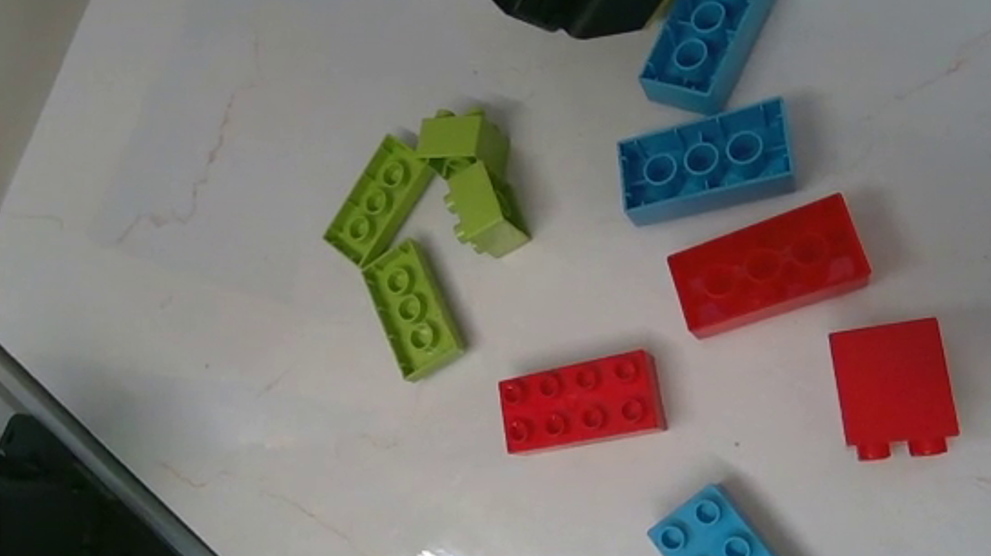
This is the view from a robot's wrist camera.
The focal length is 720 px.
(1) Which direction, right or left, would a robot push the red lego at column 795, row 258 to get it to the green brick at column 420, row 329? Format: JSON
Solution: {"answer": "left"}
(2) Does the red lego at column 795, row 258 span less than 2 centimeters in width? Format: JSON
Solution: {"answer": false}
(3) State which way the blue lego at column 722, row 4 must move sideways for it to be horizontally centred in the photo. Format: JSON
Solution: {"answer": "left"}
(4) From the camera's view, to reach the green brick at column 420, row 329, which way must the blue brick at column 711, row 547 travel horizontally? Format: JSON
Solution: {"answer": "left"}
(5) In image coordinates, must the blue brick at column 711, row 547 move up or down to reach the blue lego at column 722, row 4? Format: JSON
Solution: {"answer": "up"}
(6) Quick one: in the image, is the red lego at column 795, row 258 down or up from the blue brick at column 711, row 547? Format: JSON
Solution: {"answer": "up"}
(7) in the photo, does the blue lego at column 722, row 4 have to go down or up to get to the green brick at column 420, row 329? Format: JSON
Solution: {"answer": "down"}
